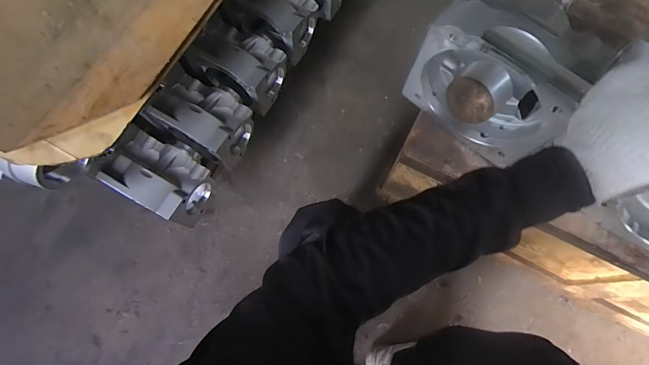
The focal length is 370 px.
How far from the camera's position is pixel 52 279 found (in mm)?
1012

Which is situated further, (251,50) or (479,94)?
(251,50)

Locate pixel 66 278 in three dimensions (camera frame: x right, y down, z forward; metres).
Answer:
(-0.720, 0.267, 1.024)

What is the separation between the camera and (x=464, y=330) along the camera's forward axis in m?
0.649

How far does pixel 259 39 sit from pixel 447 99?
18.28 inches

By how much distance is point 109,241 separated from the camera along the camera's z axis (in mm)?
1053

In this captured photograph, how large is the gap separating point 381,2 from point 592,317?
3.512ft

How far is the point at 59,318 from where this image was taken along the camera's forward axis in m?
0.988

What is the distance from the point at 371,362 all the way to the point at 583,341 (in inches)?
21.60

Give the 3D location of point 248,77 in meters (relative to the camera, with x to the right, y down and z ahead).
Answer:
(-0.161, -0.222, 0.776)

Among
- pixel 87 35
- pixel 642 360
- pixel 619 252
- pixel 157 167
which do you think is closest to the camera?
pixel 619 252

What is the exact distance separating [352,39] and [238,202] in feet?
1.993

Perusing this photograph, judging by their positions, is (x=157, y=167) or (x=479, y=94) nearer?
(x=479, y=94)

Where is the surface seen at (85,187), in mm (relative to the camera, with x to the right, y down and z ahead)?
(-681, 15, 1048)

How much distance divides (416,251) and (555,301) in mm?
881

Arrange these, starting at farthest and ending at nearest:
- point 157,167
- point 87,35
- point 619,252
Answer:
point 157,167 > point 87,35 > point 619,252

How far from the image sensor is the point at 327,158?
1.062m

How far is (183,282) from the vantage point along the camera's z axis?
940 mm

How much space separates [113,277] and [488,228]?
3.477 ft

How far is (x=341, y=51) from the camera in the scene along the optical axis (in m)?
1.132

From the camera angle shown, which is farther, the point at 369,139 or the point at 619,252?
the point at 369,139

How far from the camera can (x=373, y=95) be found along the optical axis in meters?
1.095

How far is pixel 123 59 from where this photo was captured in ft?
1.830
